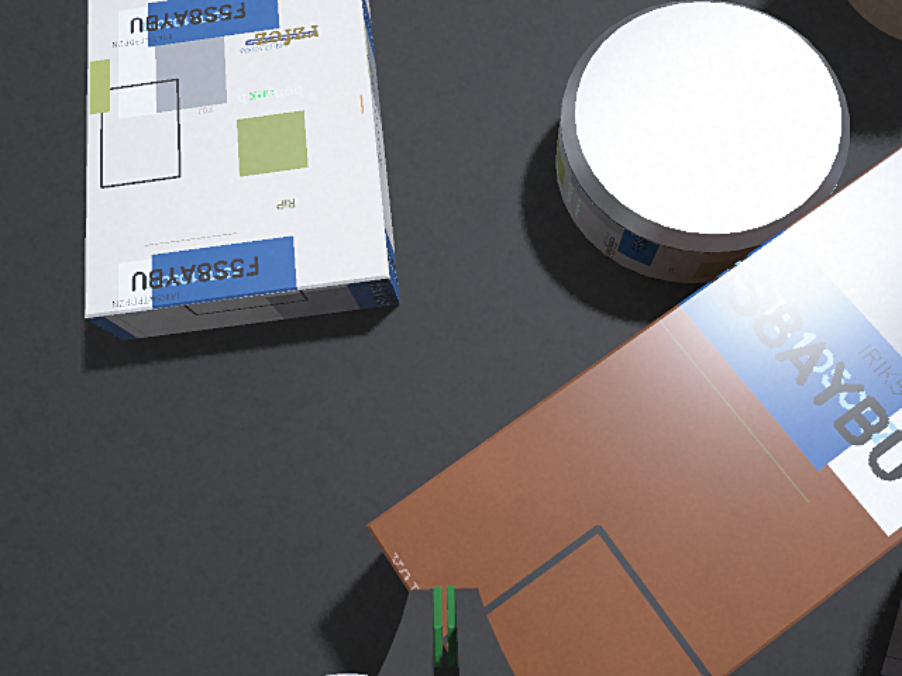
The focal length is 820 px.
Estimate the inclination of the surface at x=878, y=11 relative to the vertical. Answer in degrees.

~0°

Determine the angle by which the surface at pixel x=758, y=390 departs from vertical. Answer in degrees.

~90°

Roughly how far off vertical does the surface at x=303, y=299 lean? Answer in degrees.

~0°

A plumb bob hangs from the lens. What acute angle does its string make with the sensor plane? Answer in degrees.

~74°

